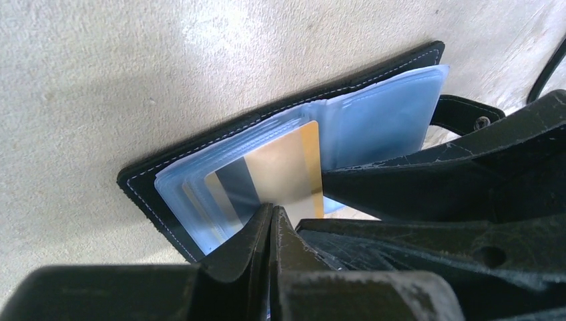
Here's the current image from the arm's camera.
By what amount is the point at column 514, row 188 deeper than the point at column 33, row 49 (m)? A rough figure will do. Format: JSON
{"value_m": 0.05}
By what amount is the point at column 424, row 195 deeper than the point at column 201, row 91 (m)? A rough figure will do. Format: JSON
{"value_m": 0.05}
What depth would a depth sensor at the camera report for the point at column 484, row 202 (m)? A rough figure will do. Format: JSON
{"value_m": 0.14}
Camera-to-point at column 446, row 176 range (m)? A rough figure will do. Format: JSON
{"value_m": 0.14}
